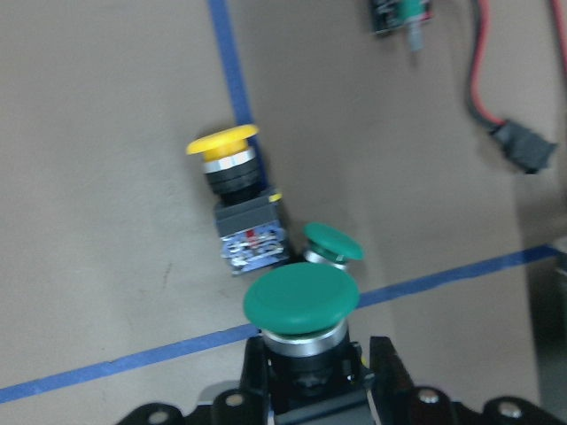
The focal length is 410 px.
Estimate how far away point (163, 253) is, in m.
0.259
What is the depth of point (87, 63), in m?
0.235
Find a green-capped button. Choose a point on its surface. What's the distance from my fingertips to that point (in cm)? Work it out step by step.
Where the fingertips would meet: pixel (317, 361), depth: about 16.0 cm
Green-capped button: pixel (302, 297), depth: about 14.2 cm
Ahead = object depth - fingertip depth = 14.2 - 16.0 = -1.8 cm
Right of the fingertips: about -0.7 cm
Down from the fingertips: about -2.9 cm
Total distance = sqrt(ahead^2 + right^2 + down^2) = sqrt((-1.8)^2 + (-0.7)^2 + (-2.9)^2) = 3.5 cm
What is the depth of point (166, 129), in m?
0.246
